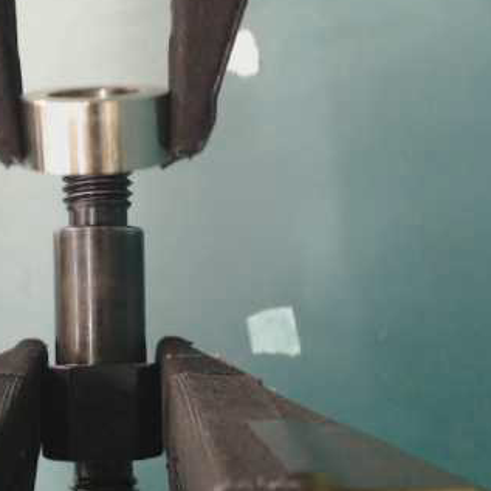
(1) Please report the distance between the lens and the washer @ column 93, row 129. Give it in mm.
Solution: The washer @ column 93, row 129 is at a depth of 150 millimeters.
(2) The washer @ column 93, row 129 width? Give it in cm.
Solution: A grasp on the washer @ column 93, row 129 requires a jaw opening of about 1.3 centimeters.
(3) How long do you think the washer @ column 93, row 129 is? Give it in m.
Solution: In the real world, the longest dimension of the washer @ column 93, row 129 is about 0.020 meters.
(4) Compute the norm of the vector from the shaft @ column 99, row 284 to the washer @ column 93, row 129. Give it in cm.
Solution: In the real scene, the shaft @ column 99, row 284 and the washer @ column 93, row 129 are separated by 2.3 centimeters, point to point.
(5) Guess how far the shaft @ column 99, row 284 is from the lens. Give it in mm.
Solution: From the lens, the shaft @ column 99, row 284 is about 156 millimeters away.
